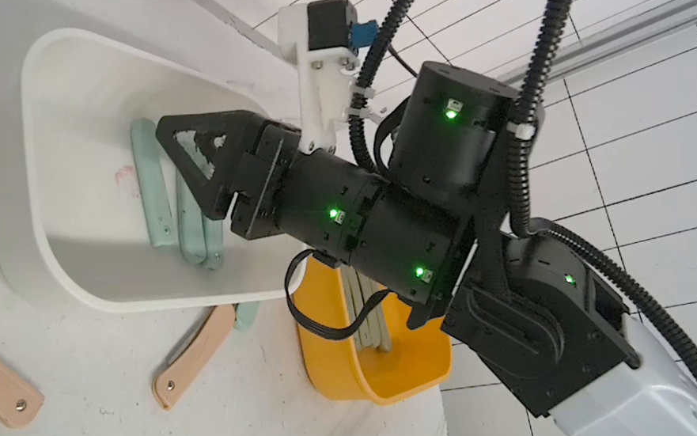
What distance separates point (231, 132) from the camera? Roughly 31.3 centimetres
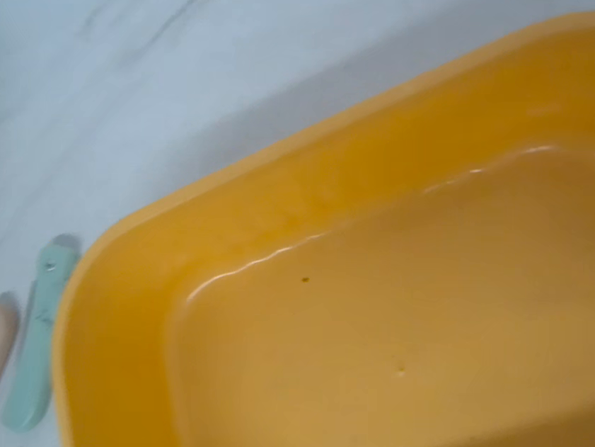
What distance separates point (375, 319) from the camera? Roughly 20.7 centimetres
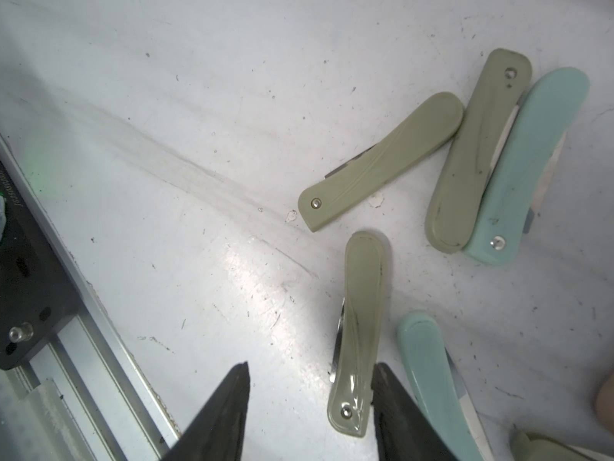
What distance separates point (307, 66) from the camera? Roughly 16.0 centimetres
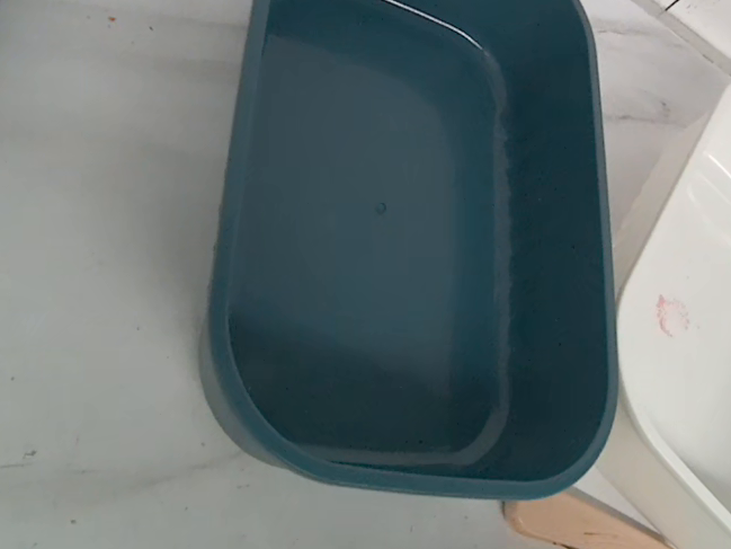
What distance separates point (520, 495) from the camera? Roughly 27.7 centimetres
